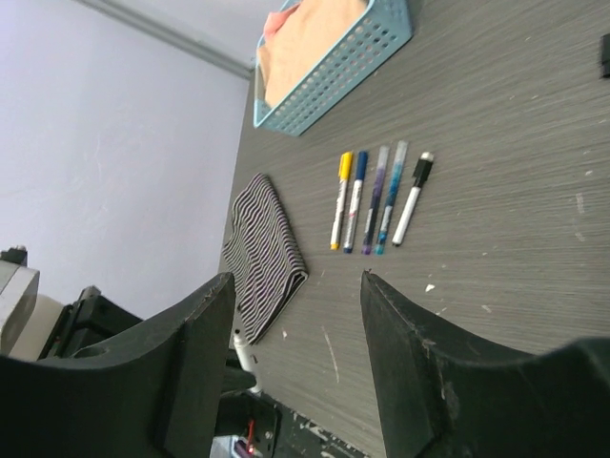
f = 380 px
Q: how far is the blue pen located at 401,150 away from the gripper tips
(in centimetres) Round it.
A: 35 centimetres
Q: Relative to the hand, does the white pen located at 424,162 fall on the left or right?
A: right
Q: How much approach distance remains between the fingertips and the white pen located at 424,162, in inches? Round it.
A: 10 inches
